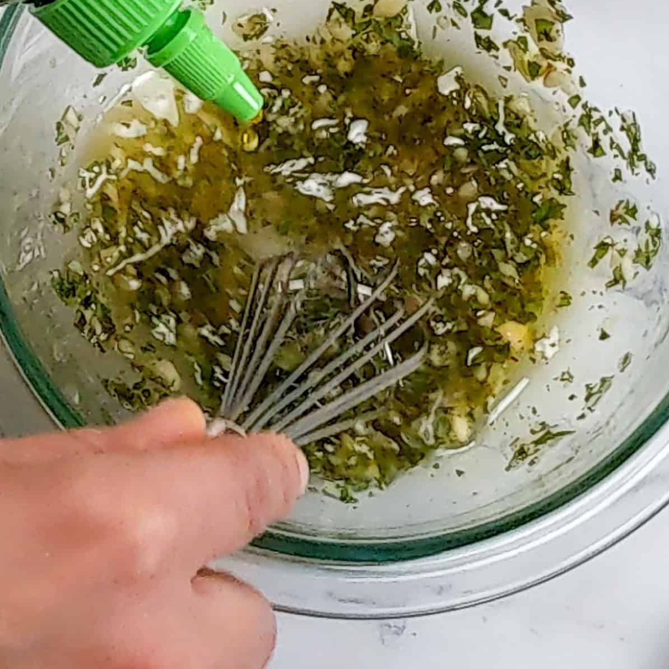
How wide is the metal whisk at <324, 364>, for grasping purposes?
about 1.8 inches
Find which of the green bottle cap at <151, 15> and the glass mixing bowl at <626, 54> lies farther from the camera.
the glass mixing bowl
